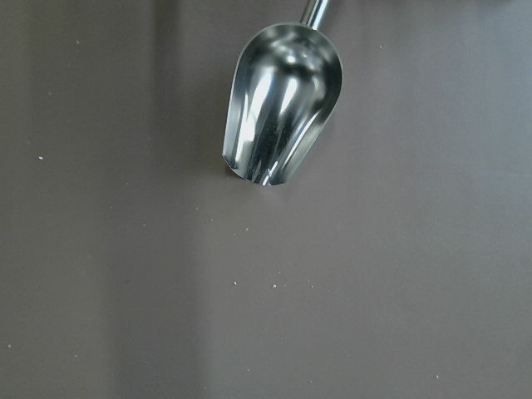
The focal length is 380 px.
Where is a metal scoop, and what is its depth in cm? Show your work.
Position in the image: (287, 81)
Edges: (270, 185), (297, 22)
Apparent span = √((297 - 270)² + (185 - 22)²) = 165 px
Physical span ≈ 14.6 cm
Depth = focal length · physical span / apparent span = 380 · 14.6 / 165 = 33.6 cm
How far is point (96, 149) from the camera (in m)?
0.38
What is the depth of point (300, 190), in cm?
38.6
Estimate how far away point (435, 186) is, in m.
0.39
